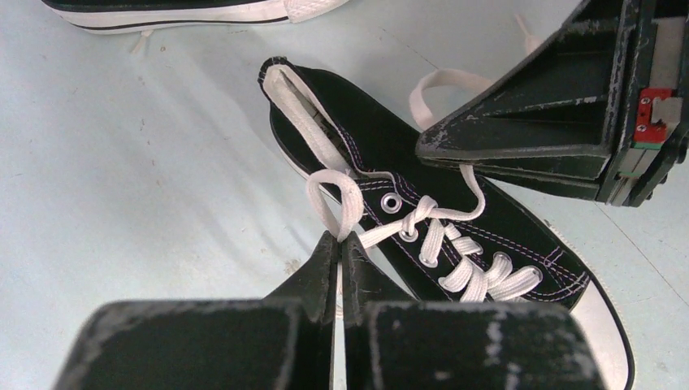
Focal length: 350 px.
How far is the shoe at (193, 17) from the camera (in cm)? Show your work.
True size ≈ 17.8 cm
Edge pixels: (61, 17), (315, 17)
Size in the image = 315 - 61 = 254 px
Depth = focal length * true size / size in the image = 350 * 17.8 / 254 = 24.5 cm
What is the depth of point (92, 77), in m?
0.260
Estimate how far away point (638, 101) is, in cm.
11.6
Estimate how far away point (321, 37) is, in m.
0.247
